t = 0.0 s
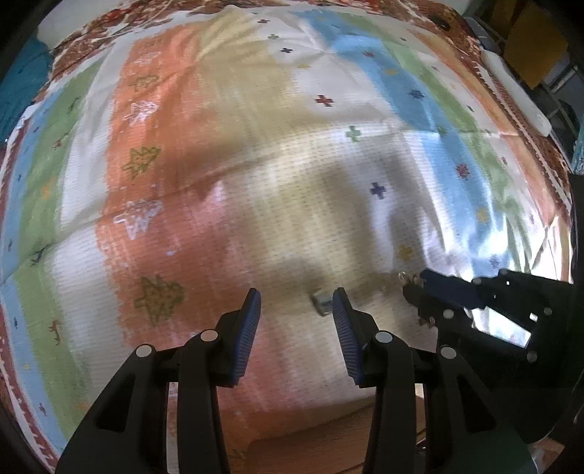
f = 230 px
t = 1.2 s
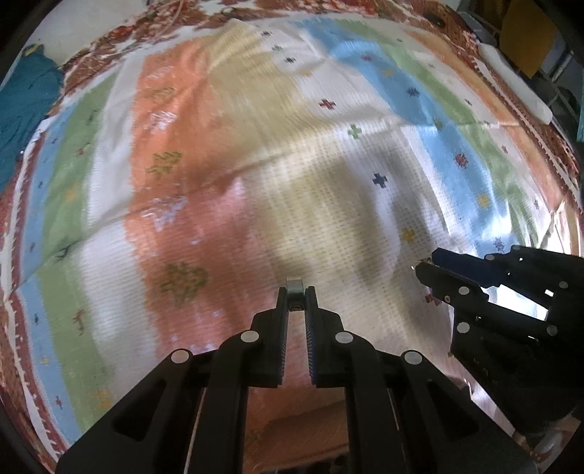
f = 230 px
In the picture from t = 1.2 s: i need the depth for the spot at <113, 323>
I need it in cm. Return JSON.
{"estimate_cm": 14}
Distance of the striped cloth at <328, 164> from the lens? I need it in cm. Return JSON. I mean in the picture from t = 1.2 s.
{"estimate_cm": 20}
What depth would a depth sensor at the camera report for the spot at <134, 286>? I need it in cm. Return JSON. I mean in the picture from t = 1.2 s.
{"estimate_cm": 15}
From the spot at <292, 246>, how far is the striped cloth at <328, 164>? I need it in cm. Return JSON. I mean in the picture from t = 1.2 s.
{"estimate_cm": 8}
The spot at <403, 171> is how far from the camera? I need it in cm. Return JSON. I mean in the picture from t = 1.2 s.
{"estimate_cm": 20}
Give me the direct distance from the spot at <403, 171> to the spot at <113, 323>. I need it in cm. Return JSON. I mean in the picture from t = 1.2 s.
{"estimate_cm": 31}
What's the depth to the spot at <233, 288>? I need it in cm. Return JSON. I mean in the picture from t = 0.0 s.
{"estimate_cm": 15}
